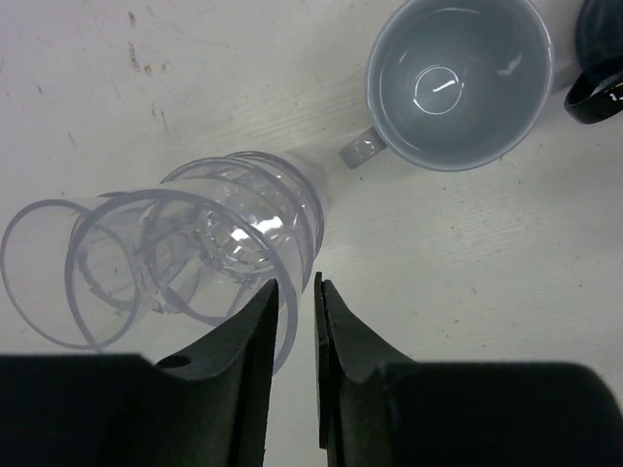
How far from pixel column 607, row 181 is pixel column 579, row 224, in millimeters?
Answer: 34 mm.
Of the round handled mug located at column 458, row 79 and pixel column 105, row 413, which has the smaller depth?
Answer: Pixel column 105, row 413.
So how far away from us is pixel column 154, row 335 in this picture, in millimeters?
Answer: 374 mm.
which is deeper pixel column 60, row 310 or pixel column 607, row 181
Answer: Pixel column 60, row 310.
